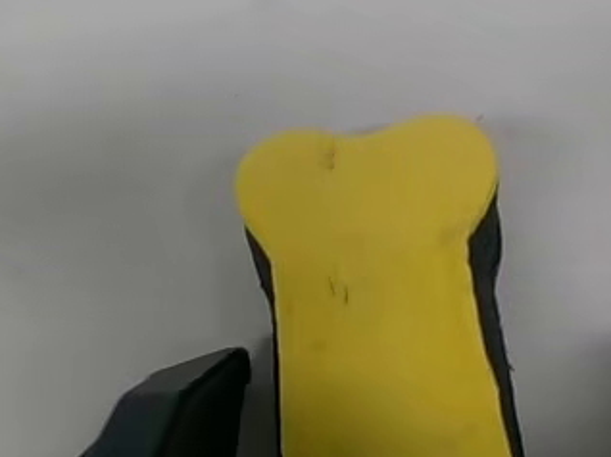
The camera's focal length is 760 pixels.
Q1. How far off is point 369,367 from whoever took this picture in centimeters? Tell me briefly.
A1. Roughly 8.8 cm from the viewpoint.

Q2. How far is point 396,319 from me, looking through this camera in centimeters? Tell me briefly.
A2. Around 8.9 cm.

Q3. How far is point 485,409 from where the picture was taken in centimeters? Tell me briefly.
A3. Point 485,409 sits about 8.4 cm away.

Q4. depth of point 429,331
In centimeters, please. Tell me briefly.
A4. Approximately 8.8 cm.

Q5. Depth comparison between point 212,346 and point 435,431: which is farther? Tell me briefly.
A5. point 212,346

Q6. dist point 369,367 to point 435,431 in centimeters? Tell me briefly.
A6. I'd say 1.1 cm.

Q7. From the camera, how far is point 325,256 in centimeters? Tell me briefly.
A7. Depth: 9.4 cm.

